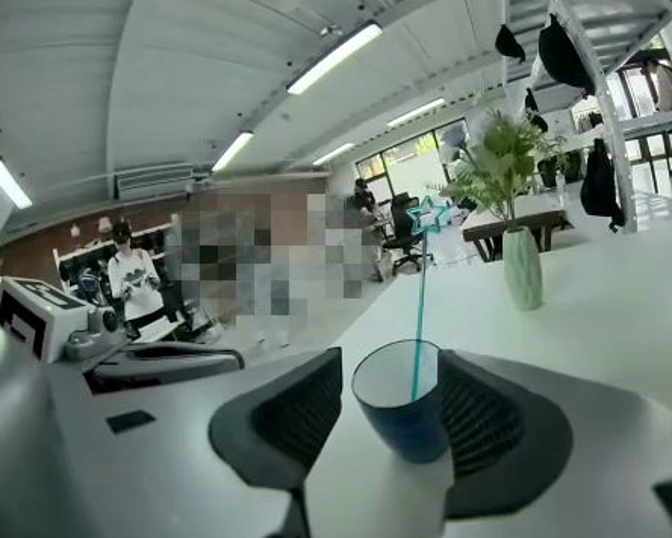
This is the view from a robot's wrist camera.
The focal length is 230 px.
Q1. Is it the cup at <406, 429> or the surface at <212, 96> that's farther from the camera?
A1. Looks like the surface at <212, 96>.

